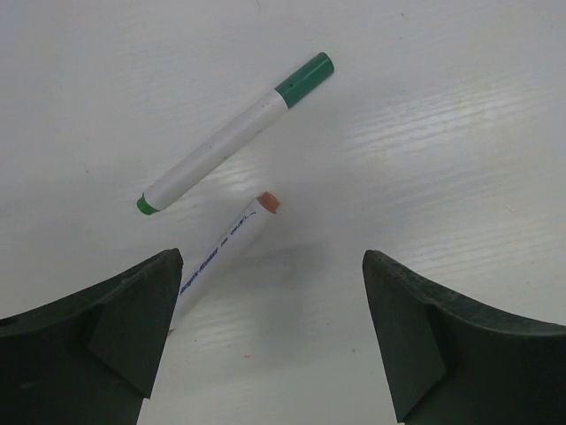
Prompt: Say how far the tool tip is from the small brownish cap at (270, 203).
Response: It measures 1.7 in.

